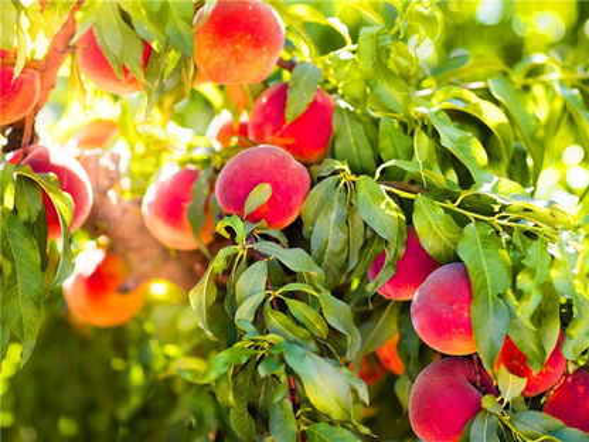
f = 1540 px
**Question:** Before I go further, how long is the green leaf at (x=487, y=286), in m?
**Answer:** 0.104 m

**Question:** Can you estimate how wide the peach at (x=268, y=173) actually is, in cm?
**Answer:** 7.4 cm

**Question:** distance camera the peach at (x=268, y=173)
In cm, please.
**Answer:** 125.0 cm

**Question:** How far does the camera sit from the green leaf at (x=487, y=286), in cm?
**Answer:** 111.3 cm

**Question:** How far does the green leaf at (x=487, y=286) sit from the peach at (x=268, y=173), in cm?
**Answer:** 23.2 cm

